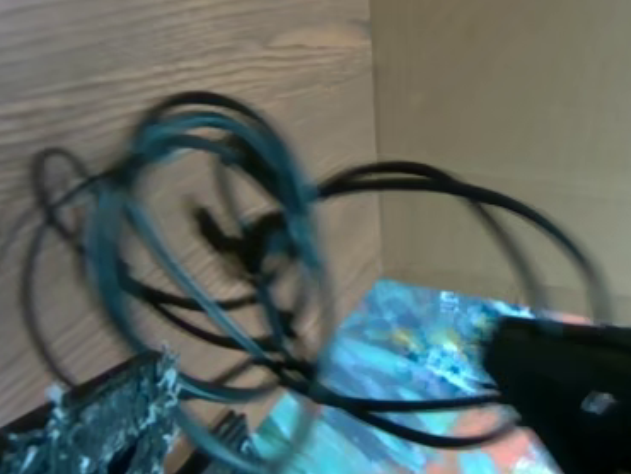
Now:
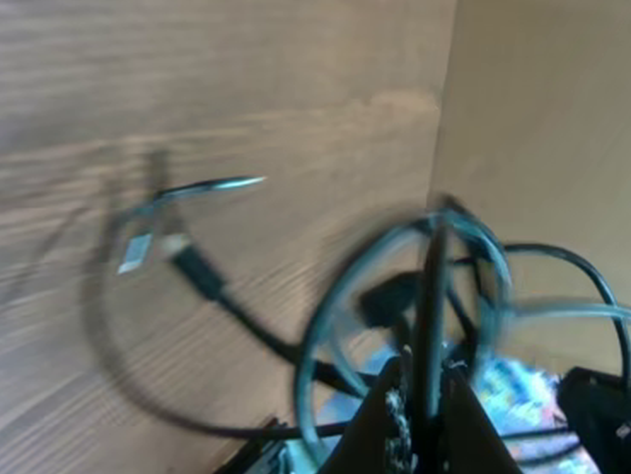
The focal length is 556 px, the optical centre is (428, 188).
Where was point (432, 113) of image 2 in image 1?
[361, 48]
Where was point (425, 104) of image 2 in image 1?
[350, 39]
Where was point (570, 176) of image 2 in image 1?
[522, 93]
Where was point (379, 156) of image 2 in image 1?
[299, 104]
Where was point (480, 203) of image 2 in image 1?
[432, 140]
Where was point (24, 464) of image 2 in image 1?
out of view
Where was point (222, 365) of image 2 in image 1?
hidden
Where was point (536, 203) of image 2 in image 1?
[491, 129]
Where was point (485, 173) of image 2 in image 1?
[431, 105]
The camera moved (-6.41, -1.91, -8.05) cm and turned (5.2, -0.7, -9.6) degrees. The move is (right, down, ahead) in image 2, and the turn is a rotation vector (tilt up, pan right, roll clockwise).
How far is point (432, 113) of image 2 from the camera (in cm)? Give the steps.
In image 1: (361, 48)
Lens distortion: small
Without the rotation = (361, 48) rotated by (-5.2, 0.7, 9.6) degrees = (389, 92)
Parallax in x = 389 - 432 = -43 px
Pixels from centre = 389 - 428 = -39 px
Depth = (focal length * move right - pixels from centre * move ahead) / parallax = (556 * (-6.41) - (-39) * (-8.05)) / (-43) = (-3563.96 - 313.95) / (-43) = -3877.91 / (-43) = 90.2 cm
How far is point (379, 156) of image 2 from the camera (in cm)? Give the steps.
In image 1: (299, 104)
Lens distortion: small
Without the rotation = (299, 104) rotated by (-5.2, 0.7, 9.6) degrees = (319, 136)
Parallax in x = 319 - 379 = -60 px
Pixels from centre = 319 - 428 = -109 px
Depth = (focal length * move right - pixels from centre * move ahead) / parallax = (556 * (-6.41) - (-109) * (-8.05)) / (-60) = (-3563.96 - 877.45) / (-60) = -4441.41 / (-60) = 74.0 cm
